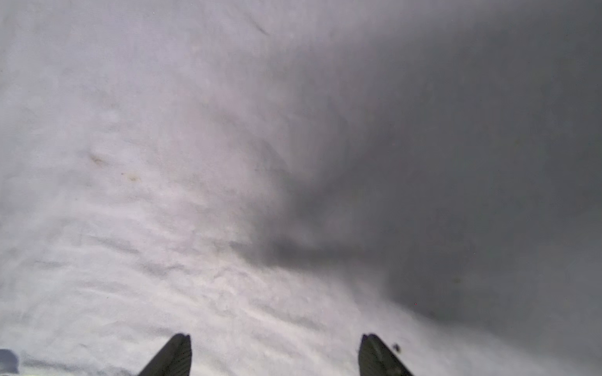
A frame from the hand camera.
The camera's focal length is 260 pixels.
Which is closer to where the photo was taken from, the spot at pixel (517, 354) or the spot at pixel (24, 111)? The spot at pixel (517, 354).
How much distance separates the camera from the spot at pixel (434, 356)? 11.7 centimetres.
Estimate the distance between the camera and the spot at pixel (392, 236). 11.2 centimetres.
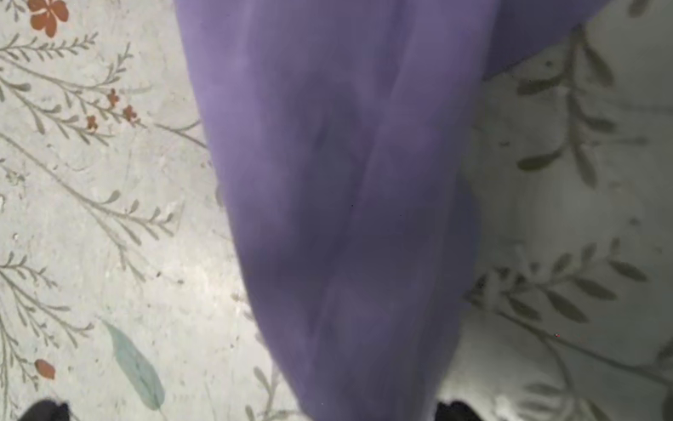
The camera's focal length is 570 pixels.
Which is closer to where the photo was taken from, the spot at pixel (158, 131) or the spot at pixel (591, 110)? The spot at pixel (591, 110).
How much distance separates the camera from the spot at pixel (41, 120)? 15.0 centimetres.
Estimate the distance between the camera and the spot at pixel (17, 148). 15.5 centimetres.
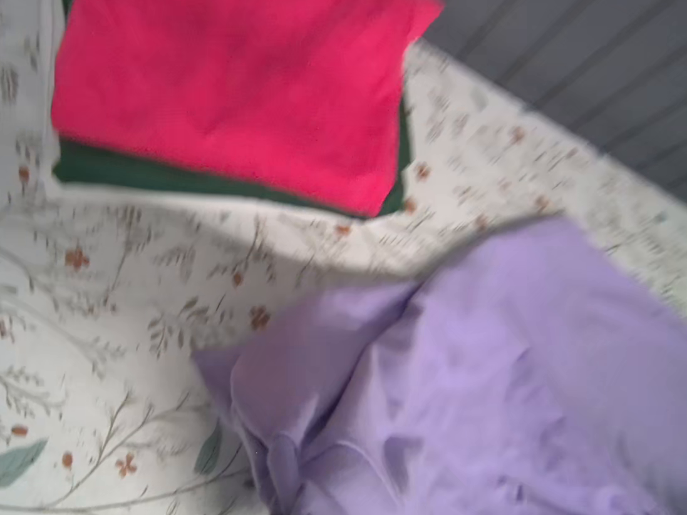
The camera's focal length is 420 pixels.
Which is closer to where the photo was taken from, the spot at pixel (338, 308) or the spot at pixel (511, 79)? The spot at pixel (338, 308).
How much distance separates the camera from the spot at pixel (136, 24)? 25.2 centimetres.
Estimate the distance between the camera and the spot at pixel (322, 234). 34.8 centimetres.
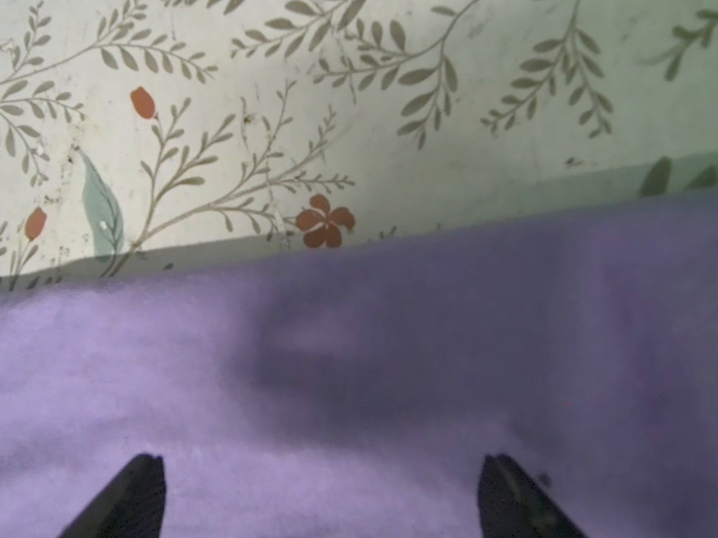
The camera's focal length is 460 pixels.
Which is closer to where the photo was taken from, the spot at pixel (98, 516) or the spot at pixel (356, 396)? The spot at pixel (98, 516).
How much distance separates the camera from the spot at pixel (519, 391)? 11.4 centimetres.
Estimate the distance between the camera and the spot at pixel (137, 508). 8.4 centimetres.
